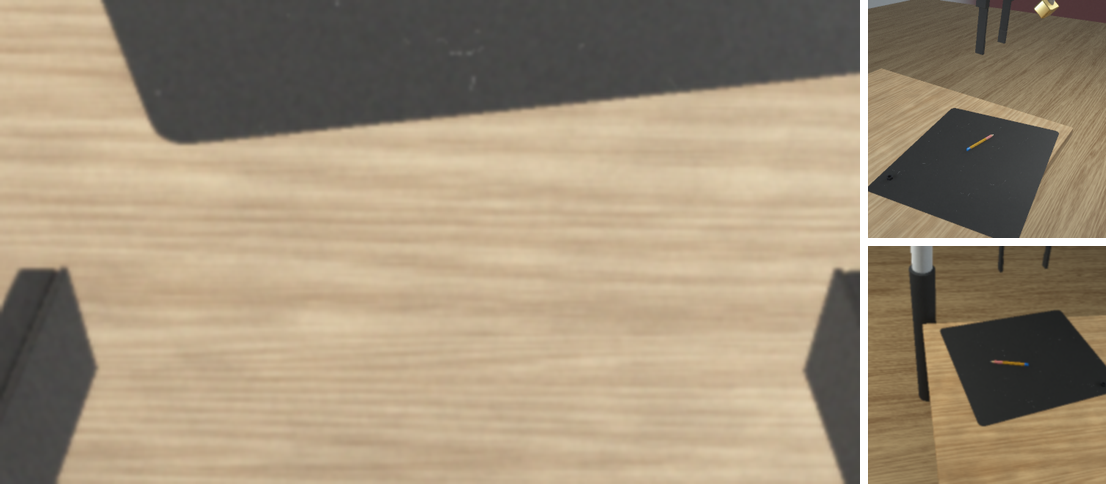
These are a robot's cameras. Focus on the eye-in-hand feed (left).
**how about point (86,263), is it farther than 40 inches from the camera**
No.

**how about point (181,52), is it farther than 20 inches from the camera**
No.

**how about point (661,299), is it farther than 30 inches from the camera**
No.

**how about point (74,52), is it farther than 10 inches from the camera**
Yes.

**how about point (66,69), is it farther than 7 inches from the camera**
Yes.

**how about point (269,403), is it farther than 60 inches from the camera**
No.

